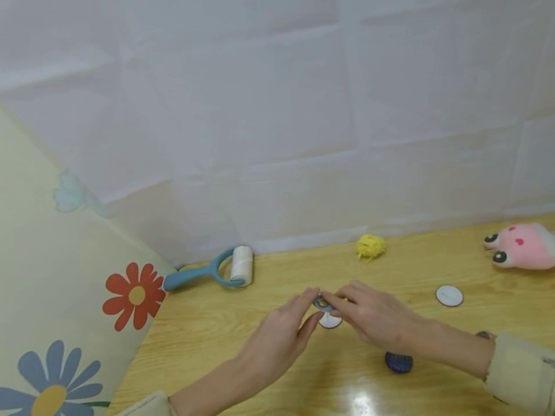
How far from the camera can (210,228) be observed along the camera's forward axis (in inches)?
27.82

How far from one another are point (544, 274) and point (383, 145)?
1.365 ft

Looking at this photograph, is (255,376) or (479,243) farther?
(479,243)

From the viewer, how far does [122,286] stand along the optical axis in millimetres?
613

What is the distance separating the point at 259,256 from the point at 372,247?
28.5cm

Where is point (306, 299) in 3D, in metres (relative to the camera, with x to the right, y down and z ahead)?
(0.039, 0.137, 0.380)

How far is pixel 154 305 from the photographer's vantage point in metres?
0.68

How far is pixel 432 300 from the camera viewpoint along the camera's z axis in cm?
49.6

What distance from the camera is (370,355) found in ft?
1.48

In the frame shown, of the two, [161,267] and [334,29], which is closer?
[334,29]

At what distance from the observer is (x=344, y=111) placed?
1.597 ft

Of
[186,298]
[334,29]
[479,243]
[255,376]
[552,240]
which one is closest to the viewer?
[255,376]

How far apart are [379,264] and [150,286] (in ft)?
1.65

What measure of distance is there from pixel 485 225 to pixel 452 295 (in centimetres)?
23.4

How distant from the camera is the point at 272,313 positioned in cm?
36.1

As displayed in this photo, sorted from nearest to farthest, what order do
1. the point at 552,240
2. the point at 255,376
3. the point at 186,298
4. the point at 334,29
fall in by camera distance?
the point at 255,376, the point at 334,29, the point at 552,240, the point at 186,298

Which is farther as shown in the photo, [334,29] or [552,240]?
[552,240]

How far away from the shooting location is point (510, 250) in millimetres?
467

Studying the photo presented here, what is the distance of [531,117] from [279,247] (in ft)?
2.02

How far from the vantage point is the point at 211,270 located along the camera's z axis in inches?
26.44

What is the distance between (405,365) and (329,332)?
0.14 metres

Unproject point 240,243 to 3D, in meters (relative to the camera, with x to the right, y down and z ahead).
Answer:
(-0.089, 0.097, 0.738)

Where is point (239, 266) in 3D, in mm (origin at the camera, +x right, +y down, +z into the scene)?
(-82, 146, 668)
